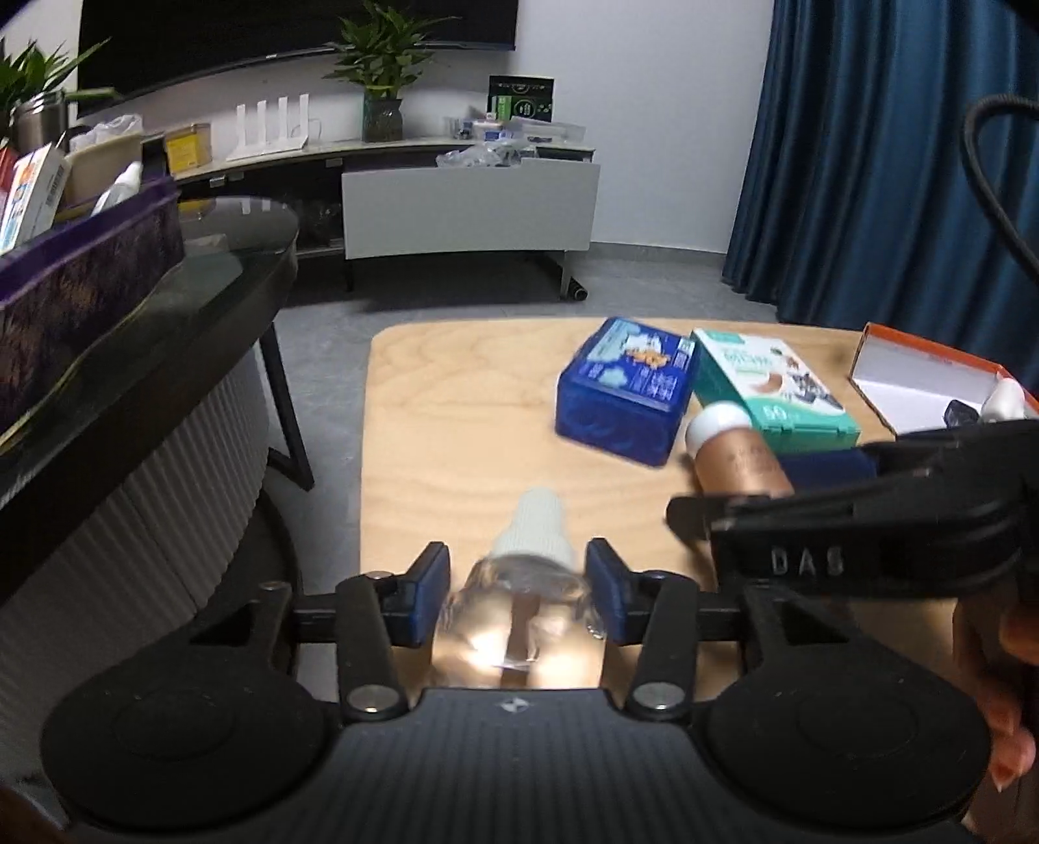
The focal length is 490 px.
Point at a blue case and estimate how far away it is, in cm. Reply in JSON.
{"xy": [622, 394], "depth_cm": 19.5}
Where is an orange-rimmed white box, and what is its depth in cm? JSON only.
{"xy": [907, 376], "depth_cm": 28.8}
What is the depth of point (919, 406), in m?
0.276
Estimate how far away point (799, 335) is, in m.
0.345
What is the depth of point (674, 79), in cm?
114.3
